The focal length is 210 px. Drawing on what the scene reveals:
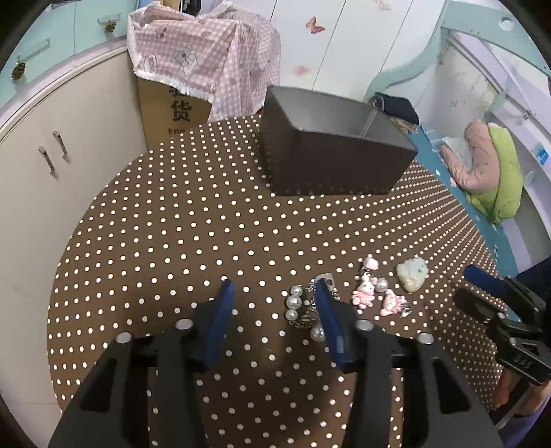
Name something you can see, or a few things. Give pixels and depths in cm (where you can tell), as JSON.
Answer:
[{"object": "brown polka-dot table", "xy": [207, 224], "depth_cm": 15.6}, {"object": "dark open box", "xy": [331, 155], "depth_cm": 15.5}, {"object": "pale green jade pendant", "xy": [413, 274], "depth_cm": 15.9}, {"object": "pearl-and-chain bracelet", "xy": [303, 310]}]

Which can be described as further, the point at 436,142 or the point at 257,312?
the point at 436,142

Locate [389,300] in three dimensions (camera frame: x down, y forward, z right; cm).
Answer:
(5.4, 14.3, 8.8)

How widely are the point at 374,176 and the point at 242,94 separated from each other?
756mm

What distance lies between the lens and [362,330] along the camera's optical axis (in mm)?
71

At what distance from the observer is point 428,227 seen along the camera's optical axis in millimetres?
212

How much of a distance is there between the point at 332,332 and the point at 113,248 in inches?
6.19

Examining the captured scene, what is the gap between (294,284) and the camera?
144 mm

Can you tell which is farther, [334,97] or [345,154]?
[334,97]

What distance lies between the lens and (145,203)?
154mm

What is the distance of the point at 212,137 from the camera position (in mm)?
218

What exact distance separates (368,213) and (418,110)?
169.2cm

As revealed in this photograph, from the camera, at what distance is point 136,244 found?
0.134 meters

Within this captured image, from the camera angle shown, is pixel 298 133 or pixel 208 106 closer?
pixel 298 133

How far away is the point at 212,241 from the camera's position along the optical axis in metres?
0.150

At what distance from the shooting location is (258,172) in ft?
0.651

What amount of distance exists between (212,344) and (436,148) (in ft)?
5.728

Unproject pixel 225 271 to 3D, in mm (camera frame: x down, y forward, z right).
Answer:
(27, 139, -34)
